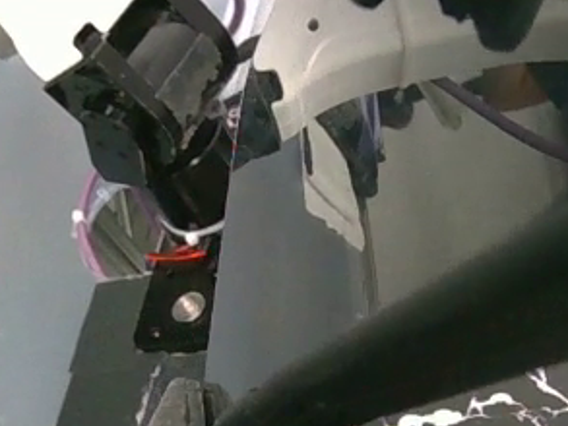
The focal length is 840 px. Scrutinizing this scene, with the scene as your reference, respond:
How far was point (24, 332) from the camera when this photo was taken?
1.709 ft

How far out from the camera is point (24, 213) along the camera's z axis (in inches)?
23.84

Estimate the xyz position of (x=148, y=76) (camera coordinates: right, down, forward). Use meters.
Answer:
(-0.064, -0.064, 0.409)

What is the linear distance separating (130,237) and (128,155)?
11.7 centimetres

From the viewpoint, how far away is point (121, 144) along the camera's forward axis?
16.74 inches

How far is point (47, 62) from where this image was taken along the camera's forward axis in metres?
0.41

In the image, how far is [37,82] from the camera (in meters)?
0.72

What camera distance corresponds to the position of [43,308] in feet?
1.74

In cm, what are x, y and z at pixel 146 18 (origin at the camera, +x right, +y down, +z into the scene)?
(-6.6, -9.2, 41.5)

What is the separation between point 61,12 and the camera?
39.4 cm

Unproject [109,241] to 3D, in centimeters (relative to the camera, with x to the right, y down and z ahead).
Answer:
(-11.2, 1.9, 54.5)

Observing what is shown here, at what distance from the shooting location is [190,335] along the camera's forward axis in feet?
1.50

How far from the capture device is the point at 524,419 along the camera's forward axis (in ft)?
1.15
